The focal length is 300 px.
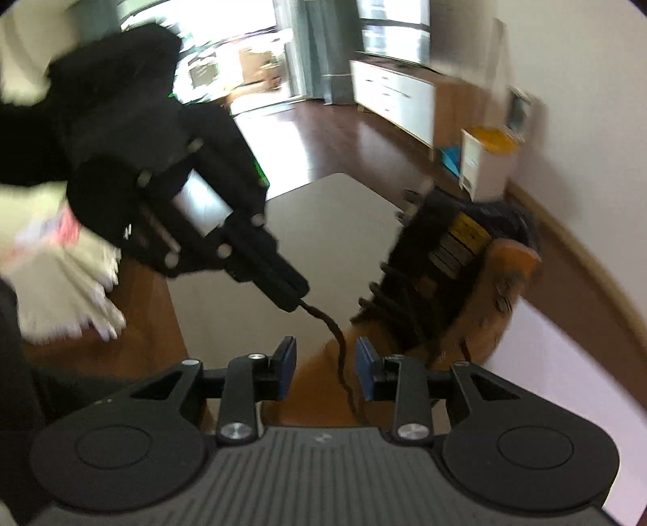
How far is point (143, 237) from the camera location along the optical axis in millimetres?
144

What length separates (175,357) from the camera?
1.123m

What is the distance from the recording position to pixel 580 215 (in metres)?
1.106

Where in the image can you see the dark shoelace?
[341,349]

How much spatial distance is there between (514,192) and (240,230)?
75.86 inches

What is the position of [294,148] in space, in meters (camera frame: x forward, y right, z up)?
(2.315, -0.254, 1.056)

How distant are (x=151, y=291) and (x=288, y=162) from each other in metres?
1.363

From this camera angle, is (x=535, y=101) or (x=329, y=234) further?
(x=535, y=101)

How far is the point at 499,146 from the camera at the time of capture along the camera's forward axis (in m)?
1.277

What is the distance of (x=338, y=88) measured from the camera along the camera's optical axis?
9.479ft

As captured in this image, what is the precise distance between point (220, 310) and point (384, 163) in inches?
72.87

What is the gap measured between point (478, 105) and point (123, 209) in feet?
6.867

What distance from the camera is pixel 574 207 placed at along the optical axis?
1.129 meters

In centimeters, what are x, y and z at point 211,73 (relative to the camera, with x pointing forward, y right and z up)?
(260.8, -126.3, 225.4)

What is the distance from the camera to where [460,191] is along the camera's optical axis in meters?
1.666

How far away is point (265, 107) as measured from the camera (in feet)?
10.660

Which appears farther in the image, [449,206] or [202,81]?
[202,81]

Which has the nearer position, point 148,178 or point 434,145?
point 148,178
